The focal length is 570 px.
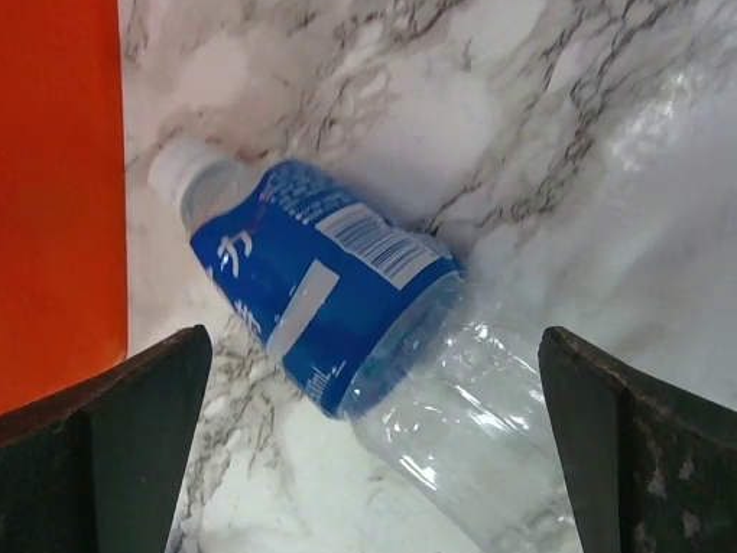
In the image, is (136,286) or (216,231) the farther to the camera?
(136,286)

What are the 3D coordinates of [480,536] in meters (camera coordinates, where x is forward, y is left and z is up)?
(0.215, -0.043, -0.099)

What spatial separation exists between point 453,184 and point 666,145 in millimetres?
69

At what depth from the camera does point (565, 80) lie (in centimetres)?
17.2

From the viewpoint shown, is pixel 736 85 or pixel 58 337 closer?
pixel 736 85

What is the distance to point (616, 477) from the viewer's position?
3.76 inches

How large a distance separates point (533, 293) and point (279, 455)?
143mm

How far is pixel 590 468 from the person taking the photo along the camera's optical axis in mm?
109

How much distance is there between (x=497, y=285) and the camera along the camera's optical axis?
7.68 inches

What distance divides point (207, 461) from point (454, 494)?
0.437ft

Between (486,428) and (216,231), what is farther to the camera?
(486,428)

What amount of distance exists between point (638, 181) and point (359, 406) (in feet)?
0.358

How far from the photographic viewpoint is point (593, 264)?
17.8cm

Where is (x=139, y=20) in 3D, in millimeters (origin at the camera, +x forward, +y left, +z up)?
(261, 105, 118)

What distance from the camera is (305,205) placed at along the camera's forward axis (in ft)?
0.591

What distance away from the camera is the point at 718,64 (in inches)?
5.94

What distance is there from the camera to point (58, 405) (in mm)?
99
